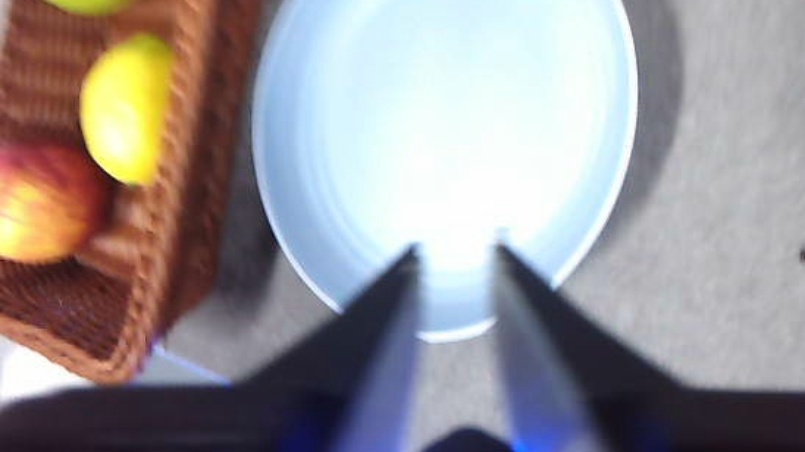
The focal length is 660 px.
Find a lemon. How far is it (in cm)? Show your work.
Pixel: (122, 107)
Opposite edges: (112, 176), (137, 33)
Span in pixels = sqrt((137 - 112)^2 + (176 - 33)^2) = 145 px
Physical span: about 8.1 cm
Distance = focal length * physical span / span in pixels = 660 * 8.1 / 145 = 36.9 cm
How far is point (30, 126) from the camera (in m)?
0.41
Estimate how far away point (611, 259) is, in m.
0.27
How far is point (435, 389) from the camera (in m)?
0.30
